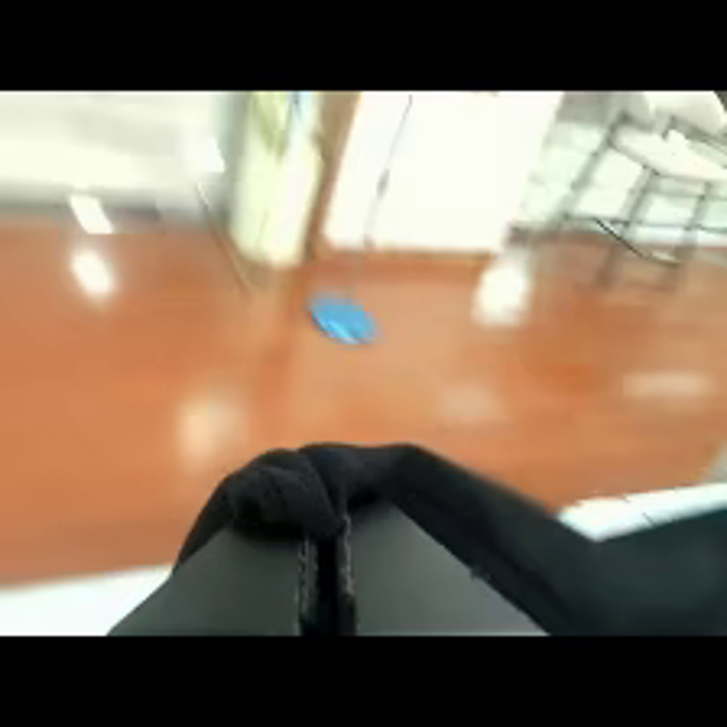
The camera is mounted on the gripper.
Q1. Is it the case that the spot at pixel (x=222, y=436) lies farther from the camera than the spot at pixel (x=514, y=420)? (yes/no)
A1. No

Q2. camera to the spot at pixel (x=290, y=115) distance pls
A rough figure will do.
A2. Approximately 2.6 meters

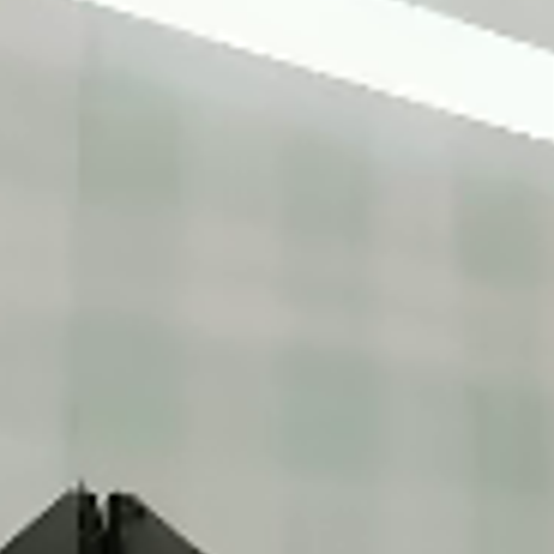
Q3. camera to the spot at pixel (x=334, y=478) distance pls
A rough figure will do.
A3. Approximately 0.5 meters

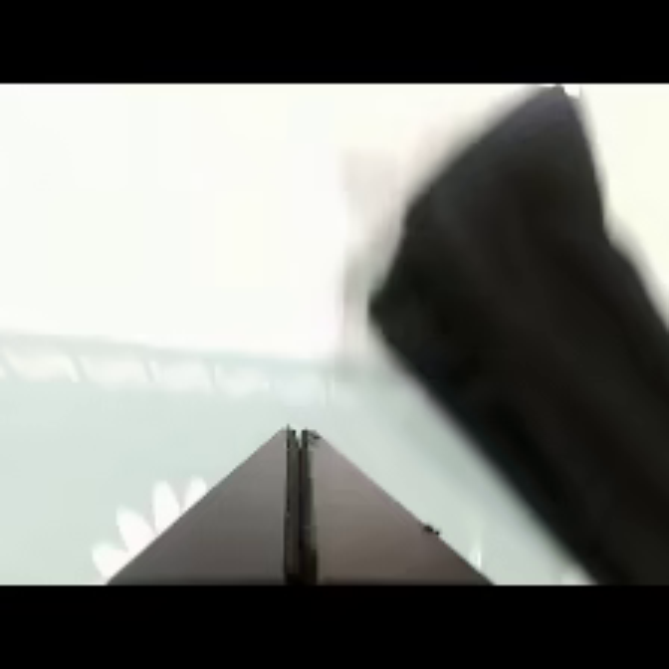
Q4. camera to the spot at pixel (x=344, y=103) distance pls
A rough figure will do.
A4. Approximately 0.4 meters

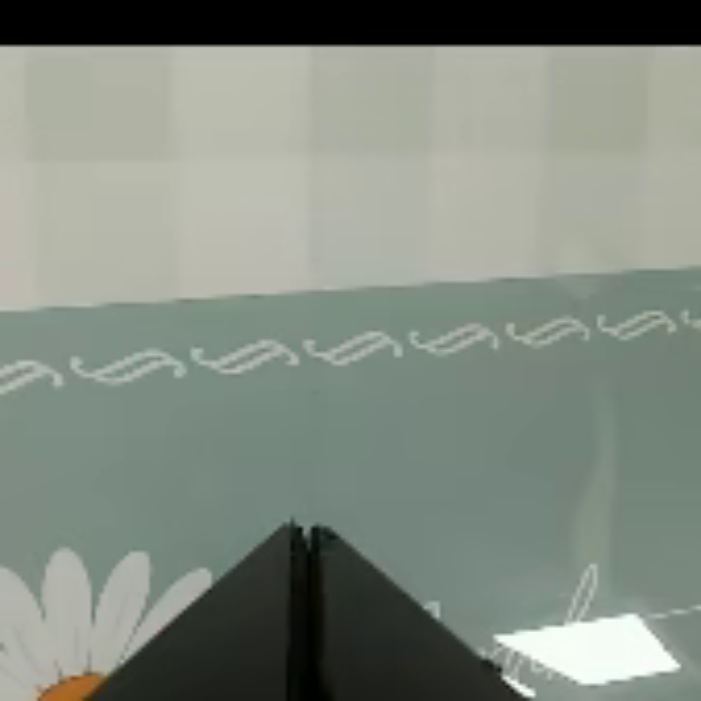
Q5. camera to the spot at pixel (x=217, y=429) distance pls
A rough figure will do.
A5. Approximately 0.3 meters

